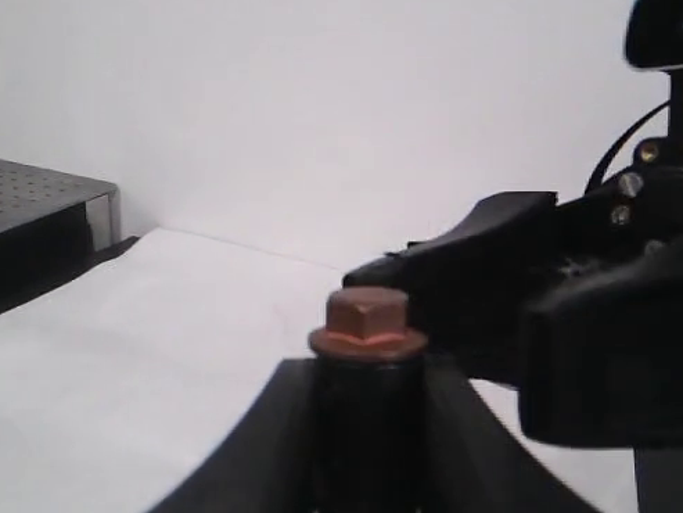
Let me check the distance from the coppery bolt near [365, 320] to the surface at [488, 164]. 55.0 cm
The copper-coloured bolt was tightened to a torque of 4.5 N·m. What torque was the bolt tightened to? The bolt was tightened to 4.5 N·m.
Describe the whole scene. A copper-coloured hex-head bolt stands near the centre, at the tip of dark gripper parts. Black mechanical parts with metal screws reach in from the right, and a grey, dotted surface with a dark side is at the left. The table covering and the wall behind are white.
Which is the closer of the two, the surface at [298, 232] or the coppery bolt near [365, 320]? The coppery bolt near [365, 320]
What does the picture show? A copper-coloured hex bolt sits upright at the end of a black gripper, with black robotic parts to the right and a white surface behind.
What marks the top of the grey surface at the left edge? Small dark dots
